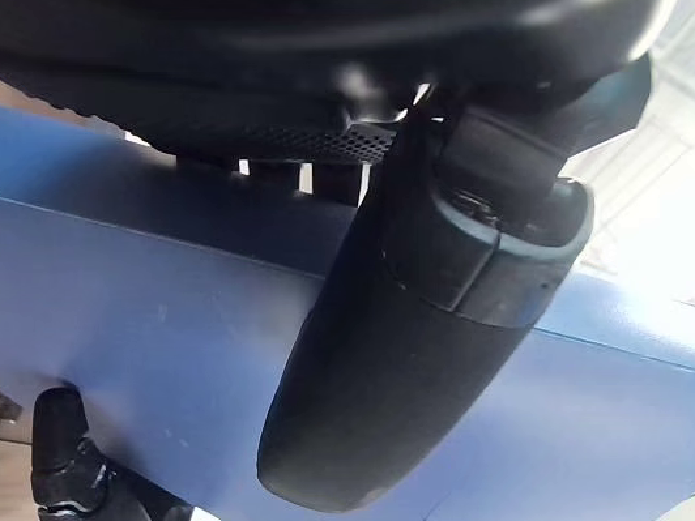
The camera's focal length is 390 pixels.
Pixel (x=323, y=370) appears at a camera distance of 6.2 cm.
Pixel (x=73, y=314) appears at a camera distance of 11.3 cm.
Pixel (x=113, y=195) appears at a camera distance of 9.1 cm.
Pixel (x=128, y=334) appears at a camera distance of 11.4 cm.
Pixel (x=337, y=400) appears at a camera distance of 6.2 cm.
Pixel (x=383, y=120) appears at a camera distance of 6.2 cm.
